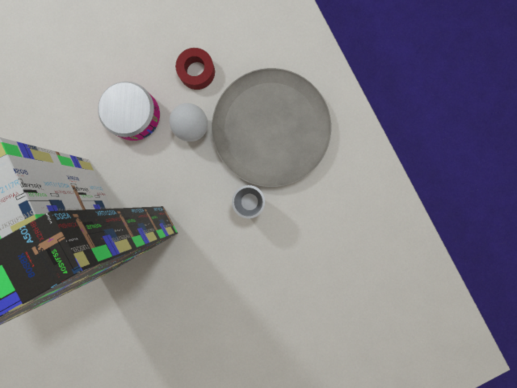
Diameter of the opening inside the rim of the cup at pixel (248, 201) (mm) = 41
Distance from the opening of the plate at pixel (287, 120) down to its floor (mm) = 12
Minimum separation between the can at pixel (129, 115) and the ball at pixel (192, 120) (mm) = 27
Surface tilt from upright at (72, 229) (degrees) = 0
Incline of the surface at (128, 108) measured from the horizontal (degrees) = 0
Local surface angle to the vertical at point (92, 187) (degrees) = 0
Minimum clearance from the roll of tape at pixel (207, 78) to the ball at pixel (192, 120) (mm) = 35
